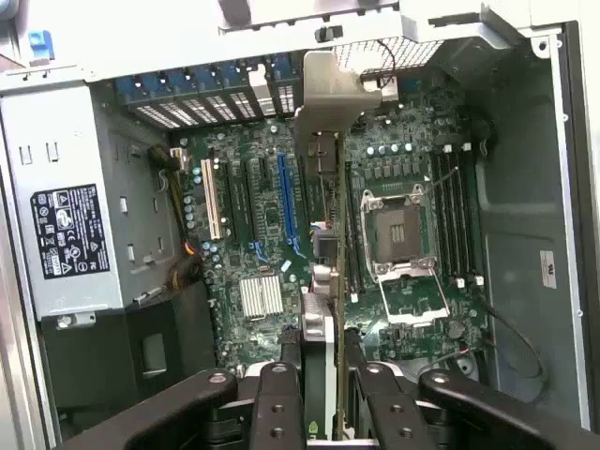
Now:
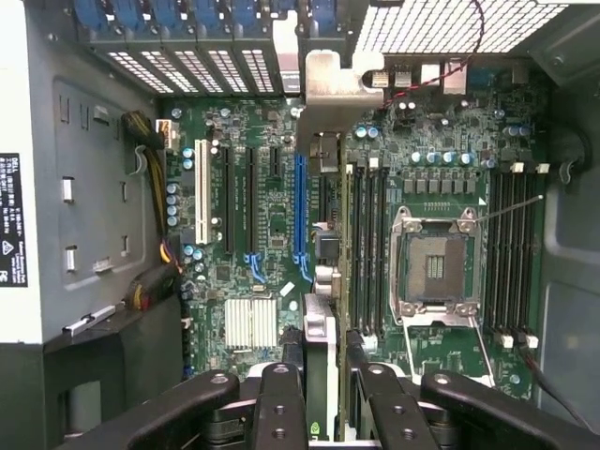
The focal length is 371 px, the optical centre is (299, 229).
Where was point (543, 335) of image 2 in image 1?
[488, 274]
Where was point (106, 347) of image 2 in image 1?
[162, 310]
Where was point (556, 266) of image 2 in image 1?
[489, 220]
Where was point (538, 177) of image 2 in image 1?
[466, 154]
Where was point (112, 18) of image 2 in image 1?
[139, 85]
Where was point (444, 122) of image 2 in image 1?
[388, 122]
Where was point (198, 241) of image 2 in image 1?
[212, 237]
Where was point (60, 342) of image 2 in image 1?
[133, 307]
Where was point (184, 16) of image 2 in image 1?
[188, 77]
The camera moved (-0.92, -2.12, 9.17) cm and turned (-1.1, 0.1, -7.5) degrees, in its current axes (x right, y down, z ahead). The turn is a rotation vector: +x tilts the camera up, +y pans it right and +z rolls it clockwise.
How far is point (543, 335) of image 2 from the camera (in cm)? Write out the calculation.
Same point in image 1: (488, 274)
Lens distortion: small
Corrected for the turn = (488, 274) rotated by (1.1, -0.1, 7.5) degrees = (480, 291)
Shift in x = 480 − 543 = -63 px
Pixels from centre = 480 − 299 = 181 px
Depth = (focal length × move right − pixels from centre × move ahead) / shift = (371 × (-0.92) − 181 × 9.17) / (-63) = (-341.32 − 1659.77) / (-63) = -2001.09 / (-63) = 31.8 cm
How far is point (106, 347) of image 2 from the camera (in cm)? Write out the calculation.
Same point in image 1: (162, 310)
Lens distortion: small
Corrected for the turn = (162, 310) rotated by (1.1, -0.1, 7.5) degrees = (153, 284)
Shift in y = 284 − 347 = -63 px
Pixels from centre = 284 − 229 = 55 px
Depth = (focal length × move down − pixels from centre × move ahead) / shift = (371 × (-2.12) − 55 × 9.17) / (-63) = (-786.52 − 504.35) / (-63) = -1290.87 / (-63) = 20.5 cm
